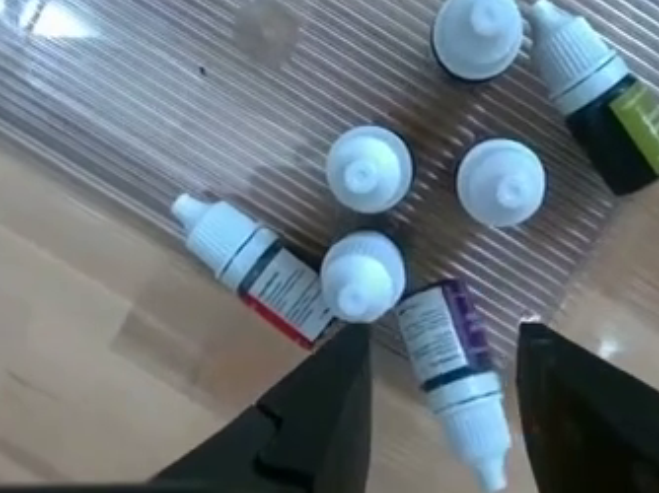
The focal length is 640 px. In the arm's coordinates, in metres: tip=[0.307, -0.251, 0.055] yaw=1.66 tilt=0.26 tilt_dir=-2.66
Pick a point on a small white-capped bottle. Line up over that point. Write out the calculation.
Small white-capped bottle: at (263, 273)
Going straight down, the gripper lands at: (446, 298)
Gap right in the image ≈ -0.043 m
Gap up in the image ≈ 0.006 m
Image right, in the arm's axes = (cos(yaw), sin(yaw)) = (cos(1.66), sin(1.66)) = (-0.089, 0.996)
Image up, in the arm's axes = (-sin(yaw), cos(yaw)) = (-0.996, -0.089)
Move = gap right * image right + gap up * image up = -0.043 * (-0.089, 0.996) + 0.006 * (-0.996, -0.089) = (-0.002, -0.043) m
Target = tip + move = (0.307, -0.251) + (-0.002, -0.043) = (0.305, -0.294) m
Distance to move = sqrt((-0.002)^2 + (-0.043)^2) = 0.043 m
Already lined up (within 0.02 m)? 0.043 >= 0.02, so no
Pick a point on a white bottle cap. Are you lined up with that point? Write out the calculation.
White bottle cap: at (478, 30)
Going straight down, the gripper lands at: (446, 298)
Gap right in the image ≈ 0.006 m
Gap up in the image ≈ 0.057 m
Image right, in the arm's axes = (cos(yaw), sin(yaw)) = (cos(1.66), sin(1.66)) = (-0.089, 0.996)
Image up, in the arm's axes = (-sin(yaw), cos(yaw)) = (-0.996, -0.089)
Move = gap right * image right + gap up * image up = 0.006 * (-0.089, 0.996) + 0.057 * (-0.996, -0.089) = (-0.057, 0.001) m
Target = tip + move = (0.307, -0.251) + (-0.057, 0.001) = (0.250, -0.250) m
Distance to move = sqrt((-0.057)^2 + 0.001^2) = 0.057 m
Lined up (within 0.02 m)? 0.057 >= 0.02, so no
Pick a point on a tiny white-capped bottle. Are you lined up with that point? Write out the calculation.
Tiny white-capped bottle: at (364, 265)
Going straight down, the gripper lands at: (446, 298)
Gap right in the image ≈ -0.017 m
Gap up in the image ≈ 0.010 m
Image right, in the arm's axes = (cos(yaw), sin(yaw)) = (cos(1.66), sin(1.66)) = (-0.089, 0.996)
Image up, in the arm's axes = (-sin(yaw), cos(yaw)) = (-0.996, -0.089)
Move = gap right * image right + gap up * image up = -0.017 * (-0.089, 0.996) + 0.010 * (-0.996, -0.089) = (-0.008, -0.018) m
Target = tip + move = (0.307, -0.251) + (-0.008, -0.018) = (0.299, -0.269) m
Distance to move = sqrt((-0.008)^2 + (-0.018)^2) = 0.01970 m
Lined up (within 0.02 m)? 0.01970 < 0.02, so yes
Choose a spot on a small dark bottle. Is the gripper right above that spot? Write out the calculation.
Small dark bottle: at (622, 127)
Going straight down, the gripper lands at: (446, 298)
Gap right in the image ≈ 0.039 m
Gap up in the image ≈ 0.040 m
Image right, in the arm's axes = (cos(yaw), sin(yaw)) = (cos(1.66), sin(1.66)) = (-0.089, 0.996)
Image up, in the arm's axes = (-sin(yaw), cos(yaw)) = (-0.996, -0.089)
Move = gap right * image right + gap up * image up = 0.039 * (-0.089, 0.996) + 0.040 * (-0.996, -0.089) = (-0.043, 0.035) m
Target = tip + move = (0.307, -0.251) + (-0.043, 0.035) = (0.264, -0.216) m
Distance to move = sqrt((-0.043)^2 + 0.035^2) = 0.055 m
Lined up (within 0.02 m)? 0.055 >= 0.02, so no
